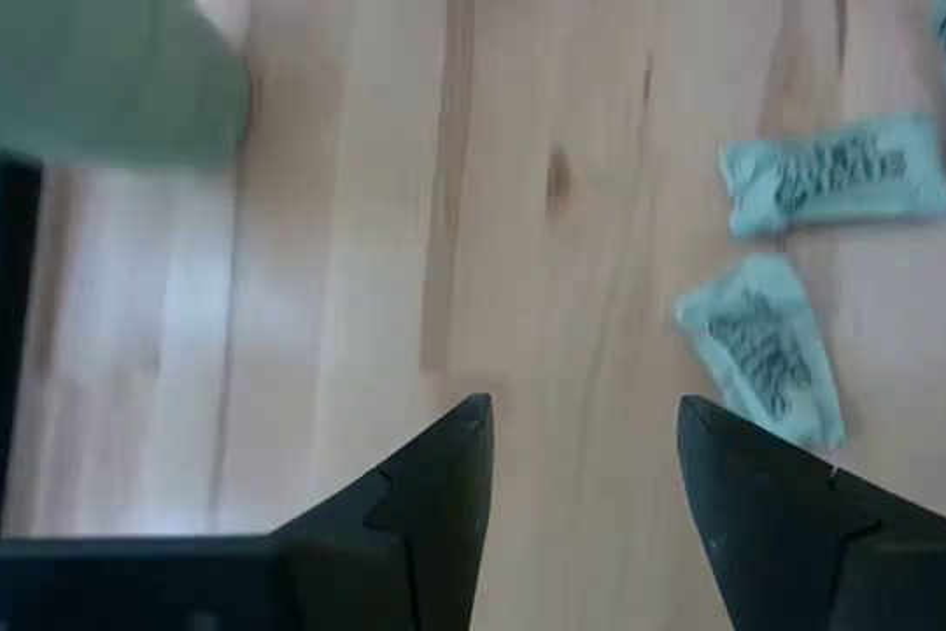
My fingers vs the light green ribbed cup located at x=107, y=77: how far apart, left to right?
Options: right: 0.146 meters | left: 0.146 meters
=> left: 0.146 meters
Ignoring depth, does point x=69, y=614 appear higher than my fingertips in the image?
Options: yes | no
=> no
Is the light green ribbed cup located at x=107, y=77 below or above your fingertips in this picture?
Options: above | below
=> above
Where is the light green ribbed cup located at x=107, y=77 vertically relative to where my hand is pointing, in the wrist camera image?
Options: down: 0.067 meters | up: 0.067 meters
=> up: 0.067 meters
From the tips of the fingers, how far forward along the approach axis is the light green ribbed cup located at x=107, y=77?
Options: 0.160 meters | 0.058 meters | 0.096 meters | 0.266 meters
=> 0.096 meters
